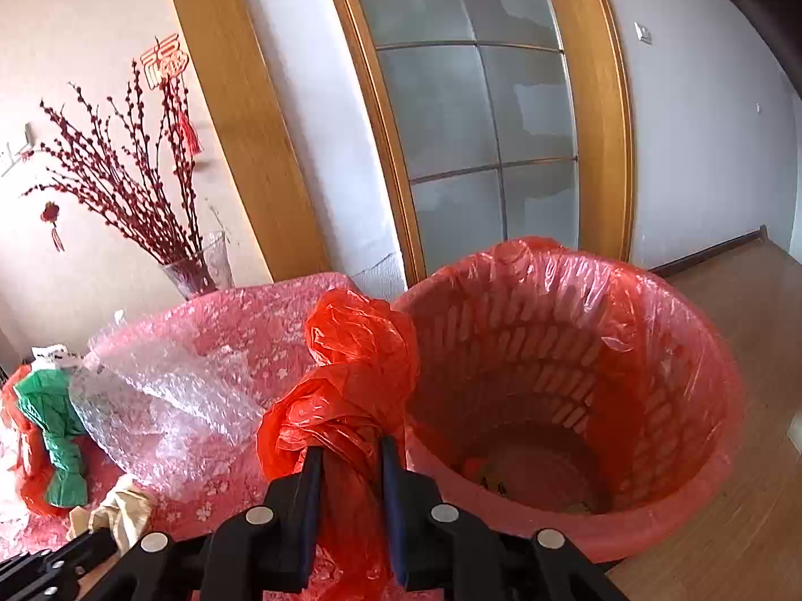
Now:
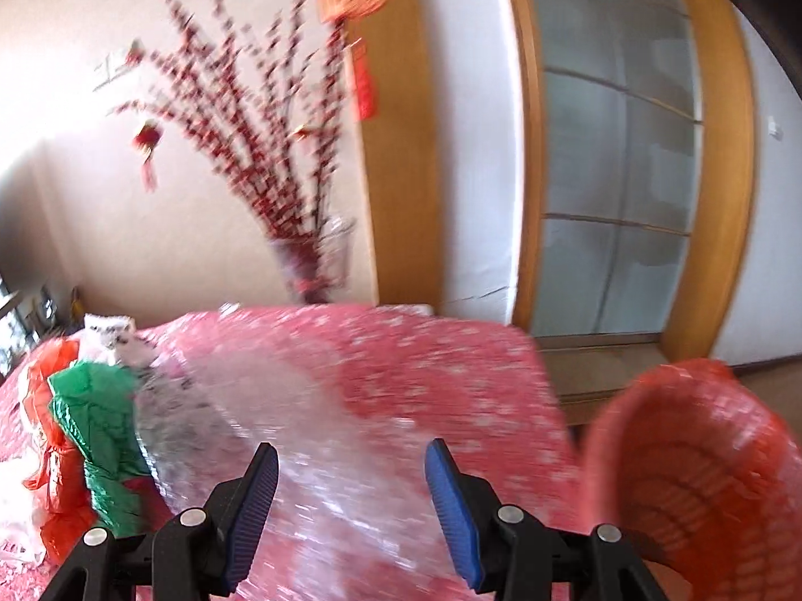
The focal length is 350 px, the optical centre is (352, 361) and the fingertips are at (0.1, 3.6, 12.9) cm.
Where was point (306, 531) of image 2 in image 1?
[167, 428]
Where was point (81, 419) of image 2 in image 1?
[38, 405]
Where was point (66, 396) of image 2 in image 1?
[27, 393]
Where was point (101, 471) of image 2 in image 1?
[53, 434]
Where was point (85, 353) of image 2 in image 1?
[36, 368]
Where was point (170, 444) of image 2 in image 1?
[90, 400]
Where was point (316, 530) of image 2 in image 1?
[174, 426]
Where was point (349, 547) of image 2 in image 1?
[194, 431]
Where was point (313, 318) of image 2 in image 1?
[185, 310]
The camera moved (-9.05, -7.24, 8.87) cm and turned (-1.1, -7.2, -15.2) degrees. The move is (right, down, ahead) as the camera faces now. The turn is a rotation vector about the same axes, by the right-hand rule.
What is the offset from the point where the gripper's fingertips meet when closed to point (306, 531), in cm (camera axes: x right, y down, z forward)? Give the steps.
Same point in image 1: (167, 428)
Lens distortion: too large to triangulate
Depth ≈ 15.3 cm
Right of the camera ≈ -2.2 cm
Down from the camera ≈ 8.2 cm
From the fingertips = (right, down, depth) - fingertips = (-2.2, 8.2, 15.3) - (0.1, 3.6, 12.9) = (-2.3, 4.6, 2.4) cm
Would the fingertips close on that exact spot? no
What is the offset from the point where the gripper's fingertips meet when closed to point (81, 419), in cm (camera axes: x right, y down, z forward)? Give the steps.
Same point in image 1: (38, 405)
Lens distortion: too large to triangulate
Depth ≈ 16.2 cm
Right of the camera ≈ -16.3 cm
Down from the camera ≈ 3.5 cm
From the fingertips = (right, down, depth) - fingertips = (-16.3, 3.5, 16.2) - (0.1, 3.6, 12.9) = (-16.4, -0.1, 3.3) cm
Would the fingertips close on that exact spot? no
